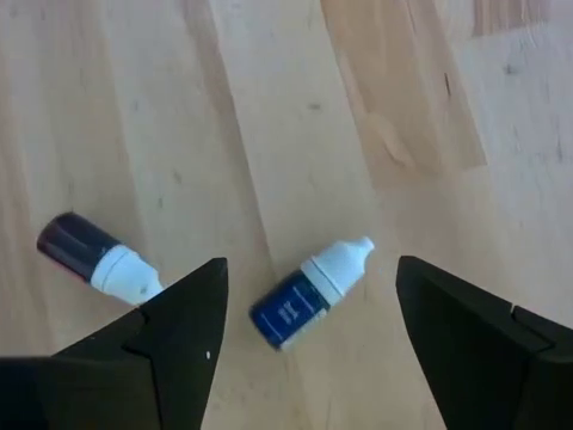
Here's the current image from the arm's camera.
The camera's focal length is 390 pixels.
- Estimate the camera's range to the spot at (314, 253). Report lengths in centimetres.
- 14.6 centimetres
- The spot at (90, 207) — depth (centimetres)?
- 15.3 centimetres
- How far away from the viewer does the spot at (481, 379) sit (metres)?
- 0.070 metres
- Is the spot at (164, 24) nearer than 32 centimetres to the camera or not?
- yes
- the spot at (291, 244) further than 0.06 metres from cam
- yes
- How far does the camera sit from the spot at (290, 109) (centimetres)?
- 15.2 centimetres
